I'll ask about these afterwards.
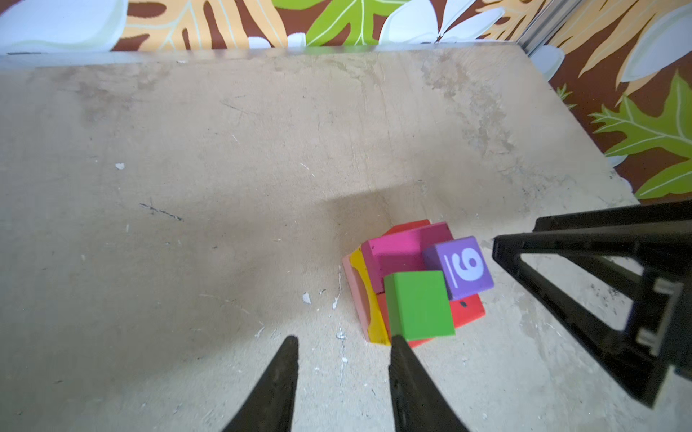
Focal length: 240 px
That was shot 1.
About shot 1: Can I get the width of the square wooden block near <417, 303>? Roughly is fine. 3 centimeters
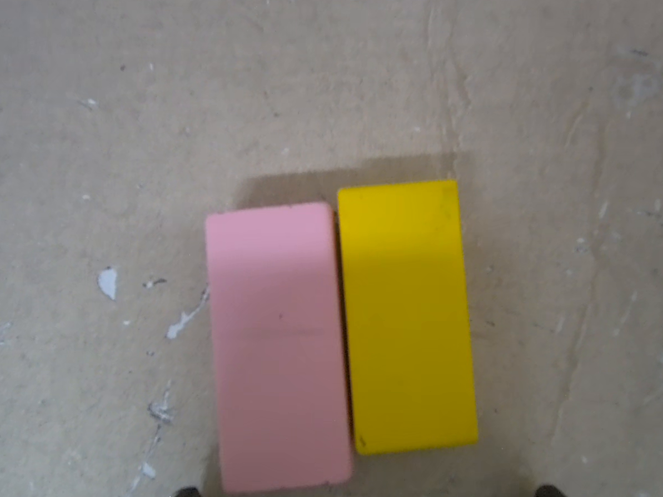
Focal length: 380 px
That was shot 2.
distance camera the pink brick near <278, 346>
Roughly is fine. 9 centimeters
